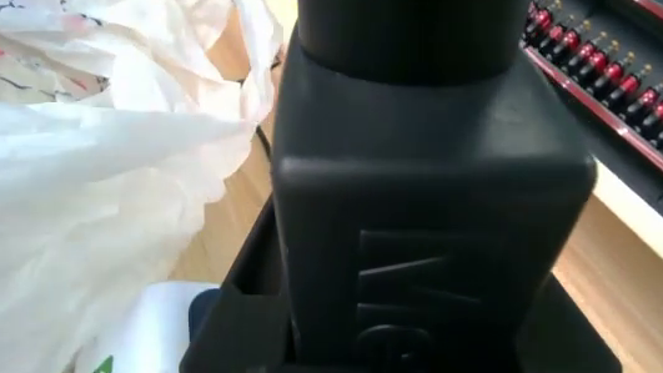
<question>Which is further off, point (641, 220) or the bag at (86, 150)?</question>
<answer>Point (641, 220)</answer>
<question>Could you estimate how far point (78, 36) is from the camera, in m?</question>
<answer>0.260m</answer>
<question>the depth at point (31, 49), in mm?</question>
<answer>249mm</answer>
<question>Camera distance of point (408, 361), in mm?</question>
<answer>70mm</answer>
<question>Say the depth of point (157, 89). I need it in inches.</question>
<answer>10.4in</answer>
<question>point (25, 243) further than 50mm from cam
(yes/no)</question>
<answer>Yes</answer>
